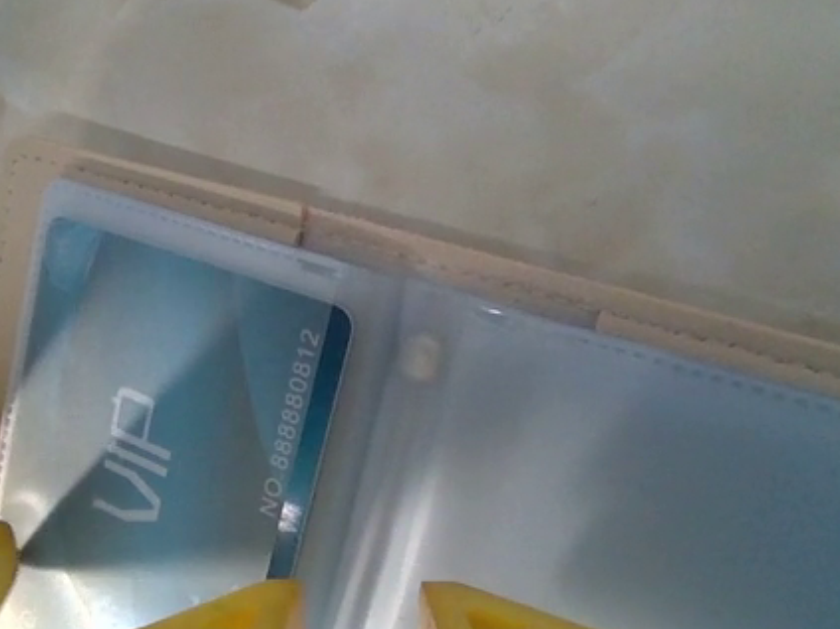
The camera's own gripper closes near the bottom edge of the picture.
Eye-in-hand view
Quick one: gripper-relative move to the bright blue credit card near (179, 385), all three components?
Left 0.027 meters, then up 0.014 meters, then forward 0.033 meters.
